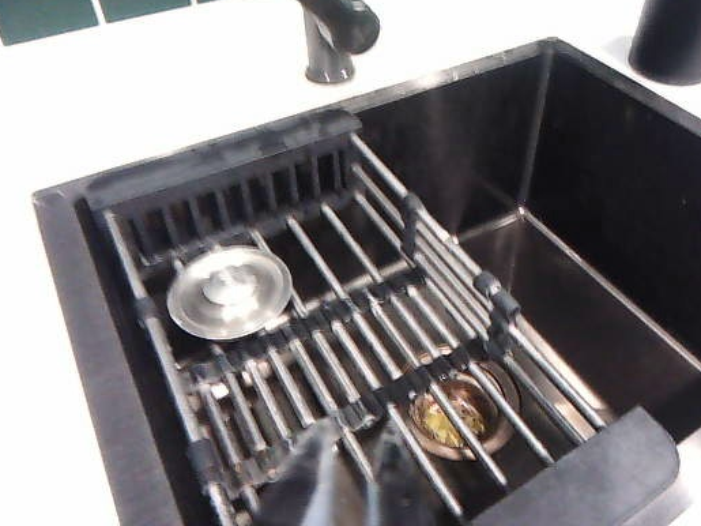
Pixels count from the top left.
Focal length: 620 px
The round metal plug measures nine centimetres across.
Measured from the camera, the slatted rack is forty-five centimetres away.
